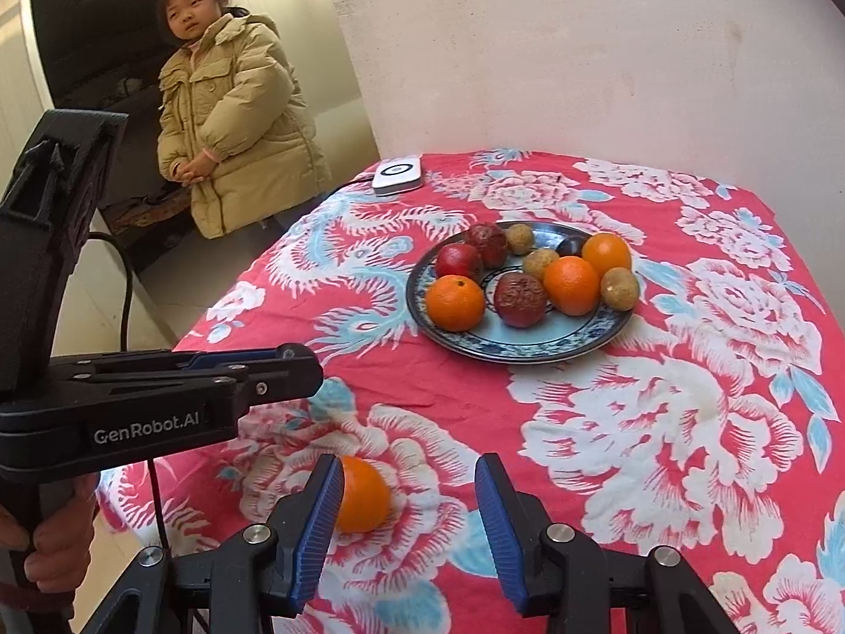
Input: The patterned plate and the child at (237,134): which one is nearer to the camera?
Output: Going with the patterned plate.
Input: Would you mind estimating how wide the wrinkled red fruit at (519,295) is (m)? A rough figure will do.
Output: Around 0.03 metres, I'd say.
